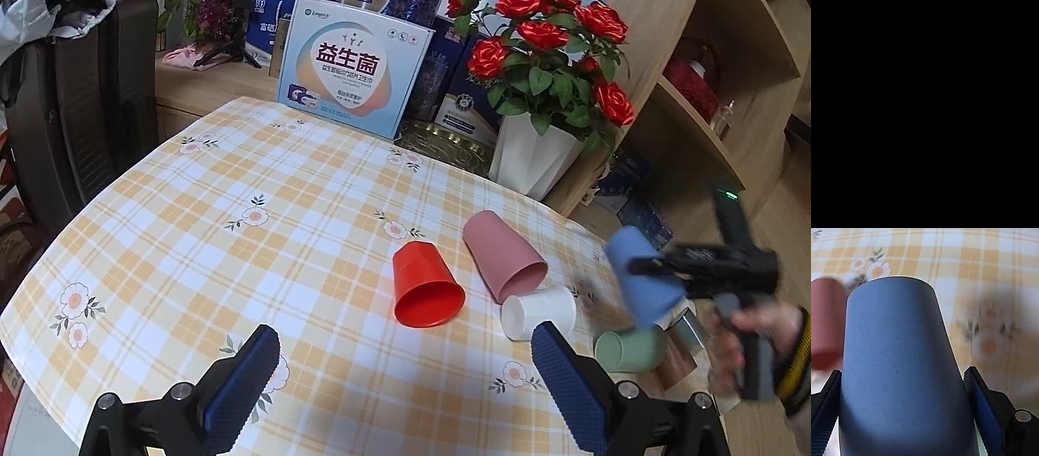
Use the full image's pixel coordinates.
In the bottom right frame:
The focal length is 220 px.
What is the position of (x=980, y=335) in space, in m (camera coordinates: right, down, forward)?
(0.061, -0.007, 0.241)

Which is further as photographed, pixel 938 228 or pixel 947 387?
pixel 938 228

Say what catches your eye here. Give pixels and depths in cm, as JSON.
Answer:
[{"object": "blue cup", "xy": [903, 390], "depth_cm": 8.3}]

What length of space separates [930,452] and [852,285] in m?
0.271

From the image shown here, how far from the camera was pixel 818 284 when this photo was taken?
0.239 m

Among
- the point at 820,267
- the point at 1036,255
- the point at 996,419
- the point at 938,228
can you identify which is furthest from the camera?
the point at 820,267

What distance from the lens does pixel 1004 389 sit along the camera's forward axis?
22.1cm

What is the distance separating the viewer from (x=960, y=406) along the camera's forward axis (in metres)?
0.090

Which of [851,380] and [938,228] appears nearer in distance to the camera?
[851,380]

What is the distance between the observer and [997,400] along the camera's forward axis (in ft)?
0.283

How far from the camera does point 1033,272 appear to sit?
245mm

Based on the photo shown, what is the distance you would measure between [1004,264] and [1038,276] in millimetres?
47

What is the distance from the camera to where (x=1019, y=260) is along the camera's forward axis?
0.252 metres

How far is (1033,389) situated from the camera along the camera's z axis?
8.44 inches

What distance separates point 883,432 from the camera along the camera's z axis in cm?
7.6

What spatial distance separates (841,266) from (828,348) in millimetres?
169

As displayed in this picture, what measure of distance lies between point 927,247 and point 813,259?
0.203 meters

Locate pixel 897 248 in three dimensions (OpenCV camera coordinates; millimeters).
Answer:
(-38, -133, 294)
